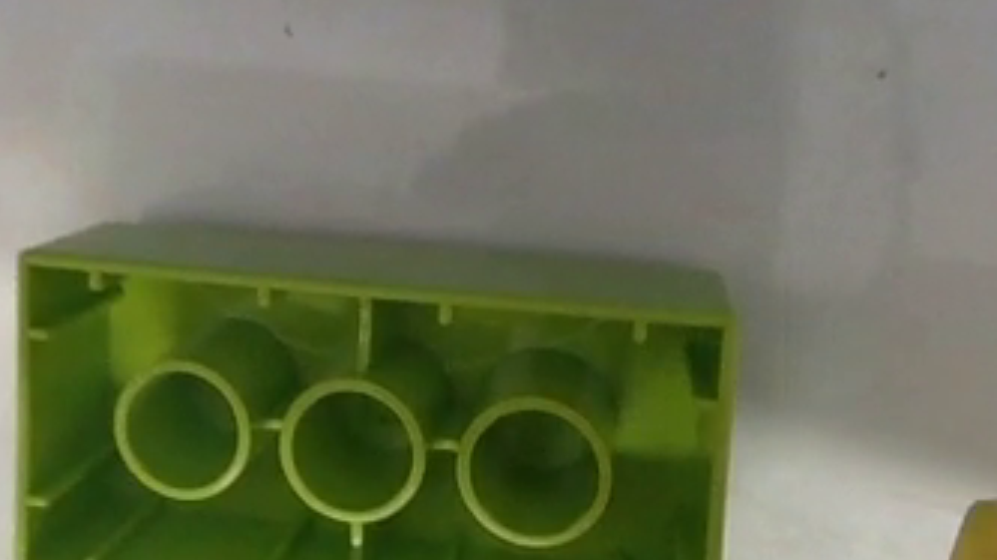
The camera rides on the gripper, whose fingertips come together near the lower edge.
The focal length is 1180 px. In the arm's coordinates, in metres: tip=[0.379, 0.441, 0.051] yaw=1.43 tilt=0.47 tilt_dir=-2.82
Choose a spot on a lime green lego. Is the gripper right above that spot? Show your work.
Lime green lego: pixel (423, 441)
Where the gripper would land: (403, 479)
Error right in the image ≈ 0.002 m
Error up in the image ≈ 0.004 m
Image right, in the arm's axes = (cos(yaw), sin(yaw)) = (cos(1.43), sin(1.43)) = (0.140, 0.990)
Image up, in the arm's axes = (-sin(yaw), cos(yaw)) = (-0.990, 0.140)
Move = error right × image right + error up × image up = 0.002 × (0.140, 0.990) + 0.004 × (-0.990, 0.140) = (-0.004, 0.003) m
Target = tip + move = (0.379, 0.441) + (-0.004, 0.003) = (0.375, 0.444) m
Length of the move = √((-0.004)² + 0.003²) = 0.005 m
Lined up (within 0.02 m)? 0.005 < 0.02, so yes
